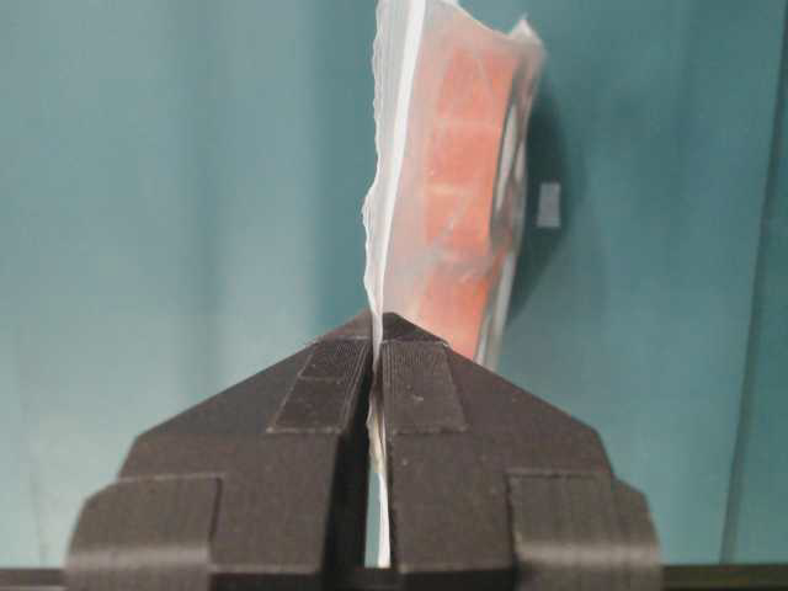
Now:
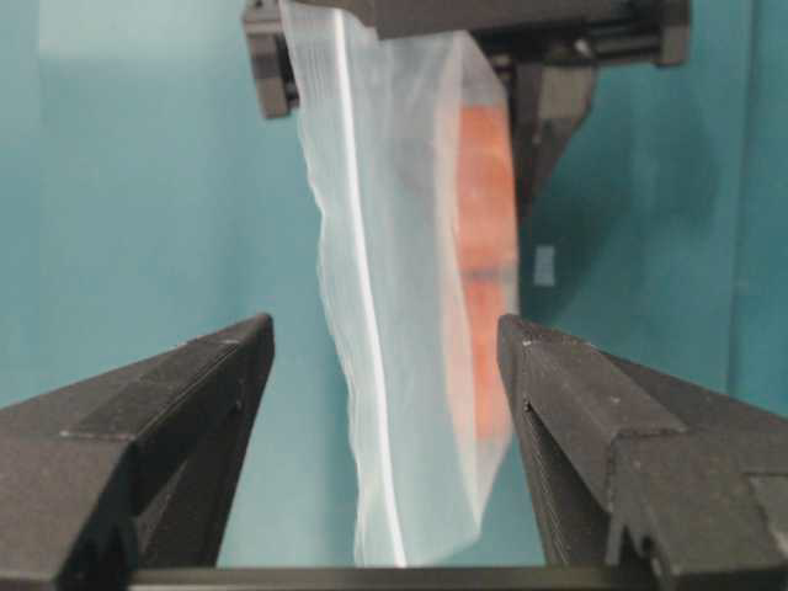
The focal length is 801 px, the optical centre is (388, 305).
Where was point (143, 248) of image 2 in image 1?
[100, 198]
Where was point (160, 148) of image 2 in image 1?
[112, 84]
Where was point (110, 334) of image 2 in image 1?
[71, 292]
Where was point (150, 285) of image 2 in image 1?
[111, 239]
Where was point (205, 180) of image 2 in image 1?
[164, 122]
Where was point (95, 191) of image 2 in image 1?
[42, 134]
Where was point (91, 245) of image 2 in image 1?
[43, 195]
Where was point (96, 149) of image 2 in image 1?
[40, 85]
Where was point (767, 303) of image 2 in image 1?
out of view
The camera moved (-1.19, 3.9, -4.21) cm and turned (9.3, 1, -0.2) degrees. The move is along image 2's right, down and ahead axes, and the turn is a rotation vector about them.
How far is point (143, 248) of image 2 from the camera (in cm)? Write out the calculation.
In image 1: (100, 198)
Lens distortion: small
Corrected for the turn = (100, 198) rotated by (-9.3, -1, 0.2) degrees = (87, 327)
Disparity in y = 327 - 248 = 79 px
Pixels from centre = 327 - 305 = 22 px
Depth = (focal length * move down - pixels from centre * move ahead) / disparity = (801 * 3.9 - 22 * (-4.21)) / 79 = (3123.9 - (-92.62)) / 79 = 3216.52 / 79 = 40.7 cm
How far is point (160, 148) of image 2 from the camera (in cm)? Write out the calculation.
In image 1: (112, 84)
Lens distortion: small
Corrected for the turn = (112, 84) rotated by (-9.3, -1, 0.2) degrees = (106, 217)
Disparity in y = 217 - 148 = 69 px
Pixels from centre = 217 - 305 = -88 px
Depth = (focal length * move down - pixels from centre * move ahead) / disparity = (801 * 3.9 - (-88) * (-4.21)) / 69 = (3123.9 - 370.48) / 69 = 2753.42 / 69 = 39.9 cm
